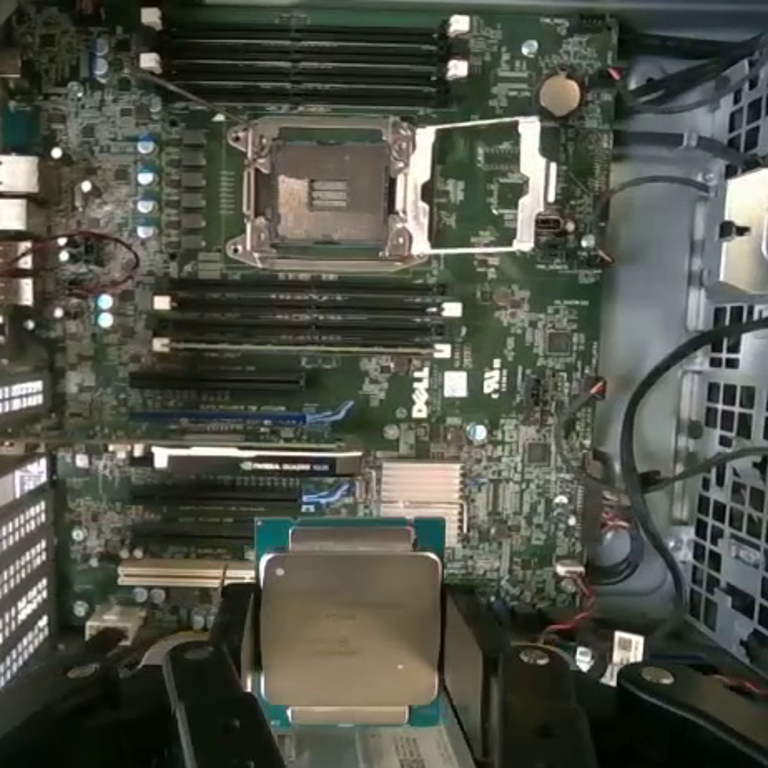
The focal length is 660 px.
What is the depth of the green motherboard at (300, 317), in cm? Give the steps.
Actual size ~ 28.5 cm
Endpoints: (47, 313), (599, 322)
Apparent size = sqrt((599 - 47)**2 + (322 - 313)**2) = 552 px
Distance from the camera = focal length * actual size / apparent size = 660 * 28.5 / 552 = 34.1 cm
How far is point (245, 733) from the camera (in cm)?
8.7
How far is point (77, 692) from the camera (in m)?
0.10
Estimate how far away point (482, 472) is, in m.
0.35
